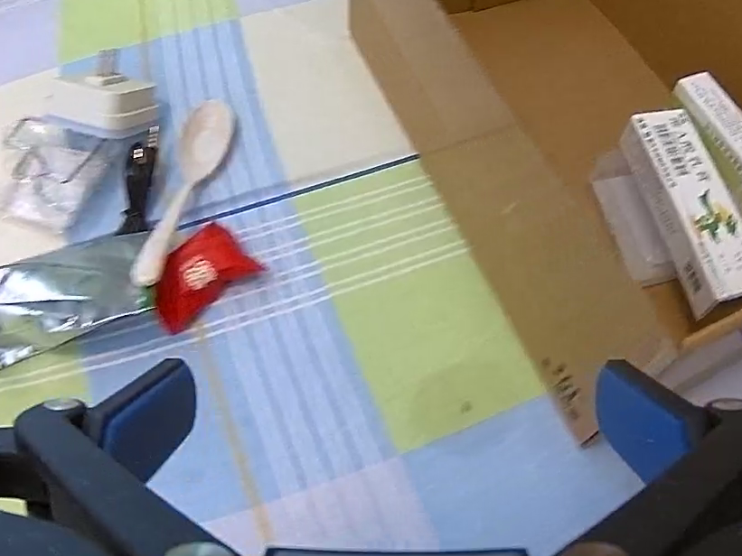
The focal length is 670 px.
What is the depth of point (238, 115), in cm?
45.1
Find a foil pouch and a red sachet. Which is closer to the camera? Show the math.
Foil pouch: pixel (15, 312), depth ≈ 31.0 cm
Red sachet: pixel (211, 259), depth ≈ 36.5 cm
Compare the depths: 31.0 < 36.5
Closer: foil pouch
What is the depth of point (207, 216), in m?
0.403
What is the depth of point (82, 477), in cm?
7.6
